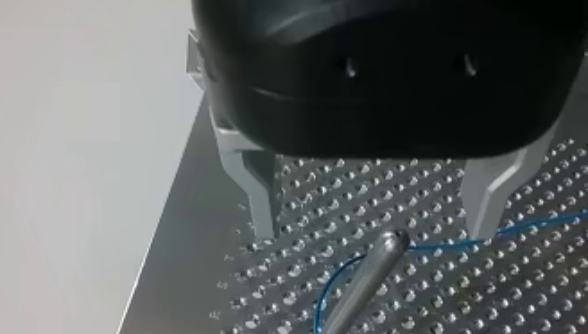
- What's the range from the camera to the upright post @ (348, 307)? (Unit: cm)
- 24.3 cm, roughly.
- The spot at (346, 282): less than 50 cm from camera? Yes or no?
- yes
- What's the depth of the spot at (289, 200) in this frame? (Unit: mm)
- Depth: 390 mm.
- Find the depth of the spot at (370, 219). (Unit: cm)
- The camera is 39.2 cm from the spot at (370, 219).
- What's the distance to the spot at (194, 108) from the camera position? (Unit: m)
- 0.440 m.
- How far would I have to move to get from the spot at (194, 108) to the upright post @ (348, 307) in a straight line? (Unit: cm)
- That's roughly 24.8 cm.
